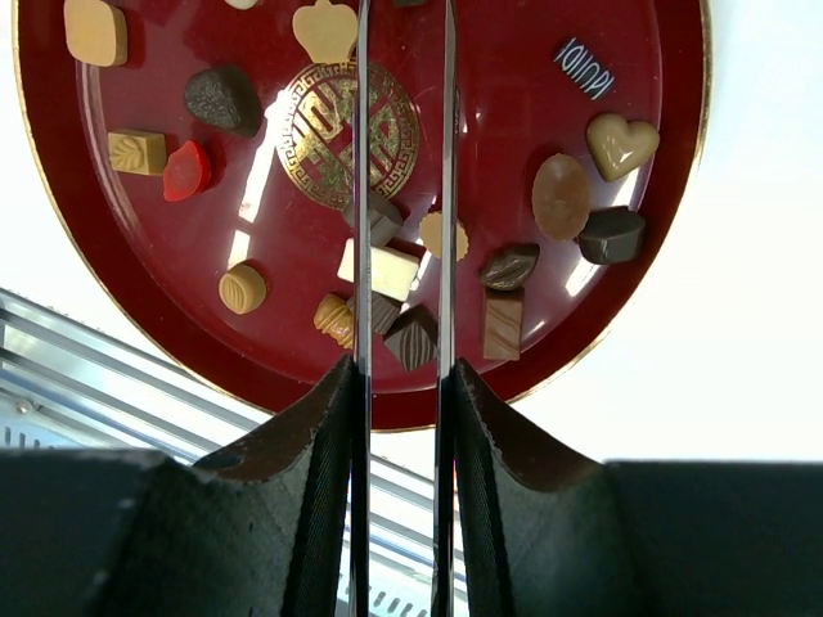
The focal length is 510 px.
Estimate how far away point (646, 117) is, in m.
0.213
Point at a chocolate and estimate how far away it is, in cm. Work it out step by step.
Position in the image: (509, 266)
Opposite edges: (493, 289), (528, 244)
Span in the image = √((528 − 493)² + (289 − 244)²) = 57 px
Actual span ≈ 2.7 cm
Distance from the camera = focal length × actual span / span in the image = 510 × 2.7 / 57 = 24.2 cm
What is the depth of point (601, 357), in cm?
26.3
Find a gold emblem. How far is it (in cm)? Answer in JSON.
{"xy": [315, 135], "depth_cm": 23.9}
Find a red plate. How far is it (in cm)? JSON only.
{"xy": [158, 253], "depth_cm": 27.6}
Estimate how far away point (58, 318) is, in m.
0.309
